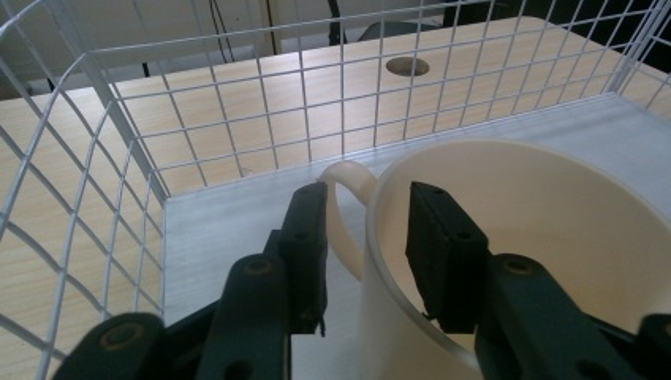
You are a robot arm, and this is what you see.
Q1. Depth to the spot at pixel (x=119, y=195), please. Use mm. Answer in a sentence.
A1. In this image, the depth of the spot at pixel (x=119, y=195) is roughly 165 mm.

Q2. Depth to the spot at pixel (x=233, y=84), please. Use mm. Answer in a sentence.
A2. In this image, the depth of the spot at pixel (x=233, y=84) is roughly 368 mm.

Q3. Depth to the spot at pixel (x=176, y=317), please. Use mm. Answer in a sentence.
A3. In this image, the depth of the spot at pixel (x=176, y=317) is roughly 171 mm.

